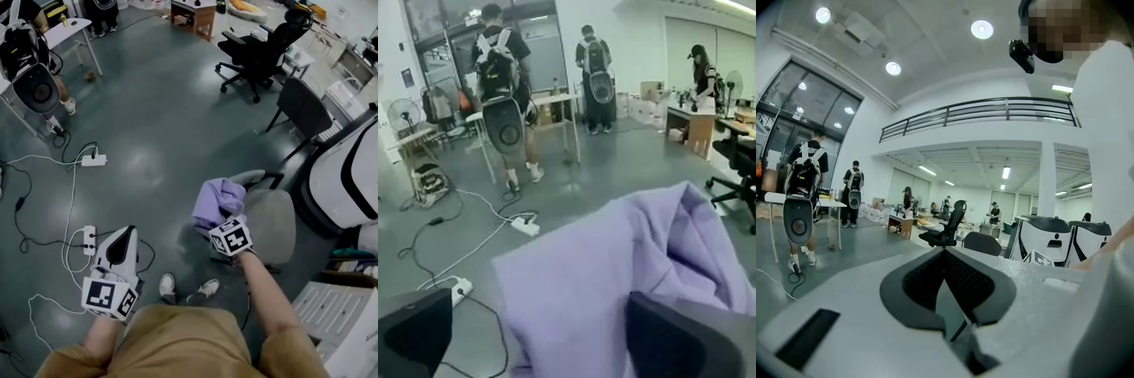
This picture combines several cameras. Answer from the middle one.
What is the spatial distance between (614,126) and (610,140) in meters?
0.927

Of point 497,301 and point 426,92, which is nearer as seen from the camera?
point 497,301

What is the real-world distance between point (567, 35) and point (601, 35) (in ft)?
2.760

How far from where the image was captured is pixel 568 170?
7.699ft

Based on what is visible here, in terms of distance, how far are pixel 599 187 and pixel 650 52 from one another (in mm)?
4580

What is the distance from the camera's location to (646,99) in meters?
4.827

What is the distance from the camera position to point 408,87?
3.898 m

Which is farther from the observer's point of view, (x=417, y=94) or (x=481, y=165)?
(x=417, y=94)

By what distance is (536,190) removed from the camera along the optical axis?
199.8cm

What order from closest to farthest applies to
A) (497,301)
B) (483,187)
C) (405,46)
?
(497,301) < (483,187) < (405,46)

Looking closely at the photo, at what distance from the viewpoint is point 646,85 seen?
4.676m

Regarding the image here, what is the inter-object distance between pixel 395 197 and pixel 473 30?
15.014 feet

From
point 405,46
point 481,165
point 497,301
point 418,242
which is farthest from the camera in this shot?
point 405,46

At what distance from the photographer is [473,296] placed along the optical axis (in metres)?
0.981

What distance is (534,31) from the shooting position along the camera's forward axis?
4031 millimetres

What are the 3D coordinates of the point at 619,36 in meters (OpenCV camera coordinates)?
(1.397, -3.722, 4.021)

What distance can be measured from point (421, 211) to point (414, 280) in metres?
1.064

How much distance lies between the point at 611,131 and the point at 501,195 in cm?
253.6

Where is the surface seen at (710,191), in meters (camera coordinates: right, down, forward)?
(1.425, 0.009, 1.706)

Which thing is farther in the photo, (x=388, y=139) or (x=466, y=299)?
(x=388, y=139)

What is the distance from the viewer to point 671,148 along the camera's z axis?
274.9 cm

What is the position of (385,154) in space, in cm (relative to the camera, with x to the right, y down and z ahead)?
(-528.3, -113.9, 403.7)

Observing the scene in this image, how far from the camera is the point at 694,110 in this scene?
232.7 centimetres
